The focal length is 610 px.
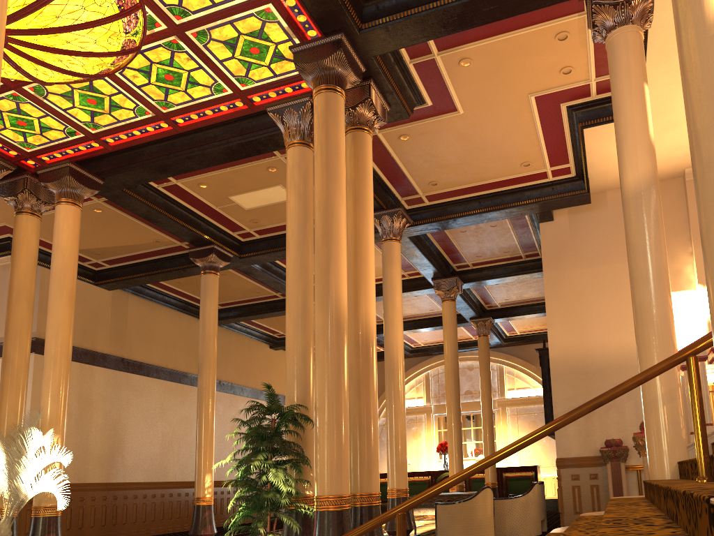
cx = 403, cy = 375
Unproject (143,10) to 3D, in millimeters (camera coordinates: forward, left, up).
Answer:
(6436, 2830, 3882)

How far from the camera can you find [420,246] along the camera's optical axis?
42.4 ft

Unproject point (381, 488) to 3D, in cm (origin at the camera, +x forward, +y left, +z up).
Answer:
(2079, 73, -386)

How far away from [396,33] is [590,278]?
622 centimetres

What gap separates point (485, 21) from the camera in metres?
6.57

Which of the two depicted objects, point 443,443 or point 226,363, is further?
point 443,443

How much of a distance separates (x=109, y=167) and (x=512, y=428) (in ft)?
54.3

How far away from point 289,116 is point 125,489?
10435 mm

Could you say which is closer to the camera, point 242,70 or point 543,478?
point 242,70

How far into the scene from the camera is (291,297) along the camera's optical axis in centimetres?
744

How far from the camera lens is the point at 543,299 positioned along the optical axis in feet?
59.1

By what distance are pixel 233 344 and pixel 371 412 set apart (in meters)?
13.5

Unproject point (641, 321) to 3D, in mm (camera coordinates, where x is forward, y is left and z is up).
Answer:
(5599, -2183, 505)

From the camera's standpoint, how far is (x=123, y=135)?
884 cm

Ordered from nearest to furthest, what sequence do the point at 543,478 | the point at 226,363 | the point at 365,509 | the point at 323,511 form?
1. the point at 323,511
2. the point at 365,509
3. the point at 226,363
4. the point at 543,478

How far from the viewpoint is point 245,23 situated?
22.4 feet

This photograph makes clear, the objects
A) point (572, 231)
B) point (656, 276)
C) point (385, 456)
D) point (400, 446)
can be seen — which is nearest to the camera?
point (656, 276)

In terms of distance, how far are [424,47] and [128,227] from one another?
24.1ft

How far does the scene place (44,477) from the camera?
8007 millimetres

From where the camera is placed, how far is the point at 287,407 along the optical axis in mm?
6566

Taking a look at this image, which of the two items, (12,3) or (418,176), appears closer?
(12,3)

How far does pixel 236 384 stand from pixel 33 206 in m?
10.2

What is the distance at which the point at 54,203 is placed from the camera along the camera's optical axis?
29.9 feet
